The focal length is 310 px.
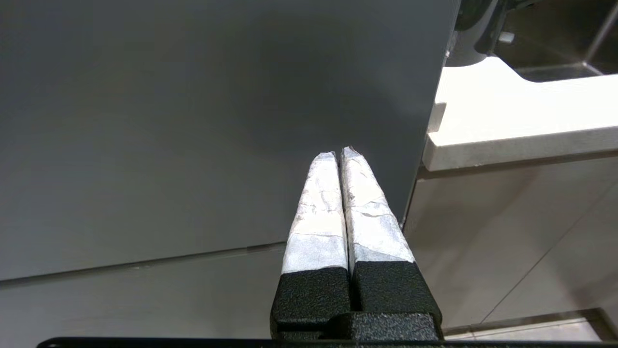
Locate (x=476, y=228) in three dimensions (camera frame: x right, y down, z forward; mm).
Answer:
(270, 85, 502)

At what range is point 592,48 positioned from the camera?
2.668ft

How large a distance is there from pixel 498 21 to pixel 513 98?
0.375 ft

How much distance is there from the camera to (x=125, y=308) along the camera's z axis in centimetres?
38.6

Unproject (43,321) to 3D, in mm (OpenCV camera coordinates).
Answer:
(-324, 178, 380)

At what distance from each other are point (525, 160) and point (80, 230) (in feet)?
1.624

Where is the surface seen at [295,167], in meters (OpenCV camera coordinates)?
(-0.011, -0.007, 0.258)

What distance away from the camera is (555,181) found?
43.5 centimetres

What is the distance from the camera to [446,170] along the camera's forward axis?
0.391 meters

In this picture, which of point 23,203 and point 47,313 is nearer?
point 23,203

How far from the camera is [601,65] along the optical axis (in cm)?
80.6

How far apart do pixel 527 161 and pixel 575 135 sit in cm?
5.8

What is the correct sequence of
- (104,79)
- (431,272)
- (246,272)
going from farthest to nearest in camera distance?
(431,272) > (246,272) > (104,79)

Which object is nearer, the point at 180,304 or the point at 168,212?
the point at 168,212

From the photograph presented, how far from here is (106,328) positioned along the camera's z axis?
0.417 metres

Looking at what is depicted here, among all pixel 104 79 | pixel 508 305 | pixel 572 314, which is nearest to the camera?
pixel 104 79

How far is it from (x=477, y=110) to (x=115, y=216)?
0.405m

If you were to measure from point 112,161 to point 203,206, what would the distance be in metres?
0.079

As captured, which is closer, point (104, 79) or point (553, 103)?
point (104, 79)

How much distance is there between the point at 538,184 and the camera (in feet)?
1.424

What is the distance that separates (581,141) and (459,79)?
15.8cm

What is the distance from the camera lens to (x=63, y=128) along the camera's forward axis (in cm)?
20.6

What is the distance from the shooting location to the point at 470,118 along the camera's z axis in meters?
0.370
